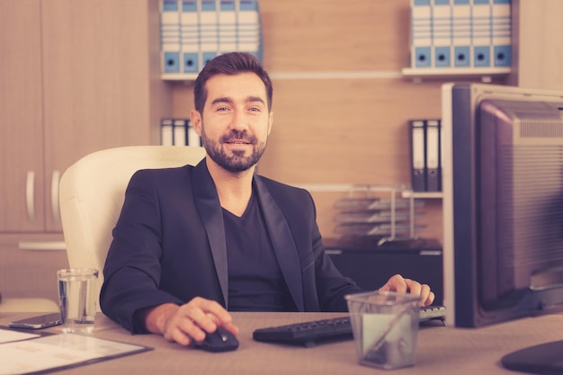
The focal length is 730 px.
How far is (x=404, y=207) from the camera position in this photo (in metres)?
3.23

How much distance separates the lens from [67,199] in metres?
1.69

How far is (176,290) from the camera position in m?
1.73

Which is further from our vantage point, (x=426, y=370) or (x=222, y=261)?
(x=222, y=261)

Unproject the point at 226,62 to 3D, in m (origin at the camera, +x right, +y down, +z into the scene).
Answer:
(-0.15, -0.33, 1.94)

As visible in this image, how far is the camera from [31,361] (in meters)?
1.07

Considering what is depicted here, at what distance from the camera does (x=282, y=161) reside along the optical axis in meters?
3.50

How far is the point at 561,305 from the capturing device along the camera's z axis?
45.1 inches

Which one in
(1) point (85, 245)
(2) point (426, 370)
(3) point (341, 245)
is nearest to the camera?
(2) point (426, 370)

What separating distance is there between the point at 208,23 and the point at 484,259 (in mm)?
2472

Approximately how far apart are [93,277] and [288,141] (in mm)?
2262

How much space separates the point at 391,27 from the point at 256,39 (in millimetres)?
681

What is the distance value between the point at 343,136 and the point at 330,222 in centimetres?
42

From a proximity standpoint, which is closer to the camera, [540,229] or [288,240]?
[540,229]

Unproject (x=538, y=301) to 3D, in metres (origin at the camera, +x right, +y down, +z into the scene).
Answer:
(0.39, 0.17, 1.09)

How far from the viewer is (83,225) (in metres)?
1.66

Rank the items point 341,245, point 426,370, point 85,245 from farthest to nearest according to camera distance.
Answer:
point 341,245 > point 85,245 > point 426,370

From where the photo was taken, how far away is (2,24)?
3230 mm

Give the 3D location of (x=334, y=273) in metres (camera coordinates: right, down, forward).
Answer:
(0.14, 0.23, 1.91)

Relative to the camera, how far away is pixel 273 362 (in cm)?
105

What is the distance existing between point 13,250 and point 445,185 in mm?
2646

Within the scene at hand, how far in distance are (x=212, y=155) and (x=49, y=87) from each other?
165 cm

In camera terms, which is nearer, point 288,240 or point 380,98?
point 288,240
